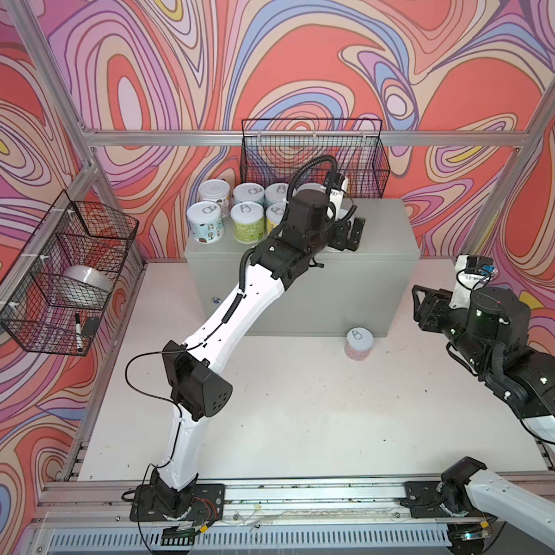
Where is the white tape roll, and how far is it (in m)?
(82, 284), 0.708 m
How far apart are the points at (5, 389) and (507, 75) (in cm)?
132.6
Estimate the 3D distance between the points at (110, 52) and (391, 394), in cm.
108.8
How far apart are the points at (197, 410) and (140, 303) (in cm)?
69.9
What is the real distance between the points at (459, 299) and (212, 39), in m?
0.775
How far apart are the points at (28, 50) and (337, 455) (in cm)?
115.0
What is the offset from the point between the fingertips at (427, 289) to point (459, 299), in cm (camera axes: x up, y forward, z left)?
-1.9, -9.4, -1.5
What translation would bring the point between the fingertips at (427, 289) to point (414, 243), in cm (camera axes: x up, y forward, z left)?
10.7, 11.6, -1.9
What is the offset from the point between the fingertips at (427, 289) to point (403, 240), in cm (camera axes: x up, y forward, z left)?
11.4, 12.0, 0.4
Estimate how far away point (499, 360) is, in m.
0.459
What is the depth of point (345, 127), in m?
0.933
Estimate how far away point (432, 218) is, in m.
1.156
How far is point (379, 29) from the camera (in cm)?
77.4
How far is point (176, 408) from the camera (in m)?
0.572
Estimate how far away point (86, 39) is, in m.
0.758
